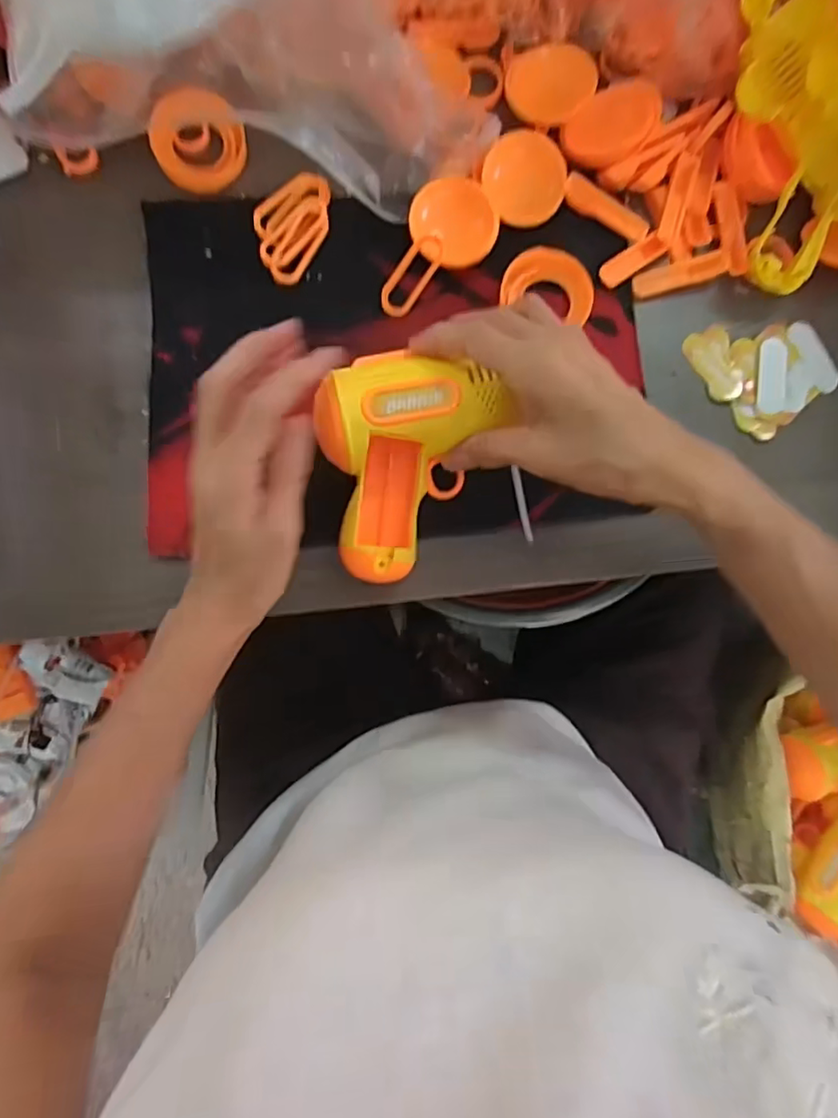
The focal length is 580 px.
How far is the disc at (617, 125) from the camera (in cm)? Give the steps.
Edge pixels: (567, 158), (657, 89)
Physical size ≈ 7.2 cm
Size in pixels = √((657 − 567)² + (158 − 89)²) = 113 px
Distance from the camera = focal length × physical size ÷ size in pixels = 580 × 7.2 ÷ 113 = 37.0 cm
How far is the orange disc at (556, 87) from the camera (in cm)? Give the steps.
Edge pixels: (503, 86), (597, 86)
Physical size ≈ 6.1 cm
Size in pixels = 597 − 503 = 94 px
Distance from the camera = focal length × physical size ÷ size in pixels = 580 × 6.1 ÷ 94 = 37.6 cm
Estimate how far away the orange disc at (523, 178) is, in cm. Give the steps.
Edge pixels: (523, 129), (523, 228)
Physical size ≈ 6.4 cm
Size in pixels = 228 − 129 = 99 px
Distance from the camera = focal length × physical size ÷ size in pixels = 580 × 6.4 ÷ 99 = 37.5 cm
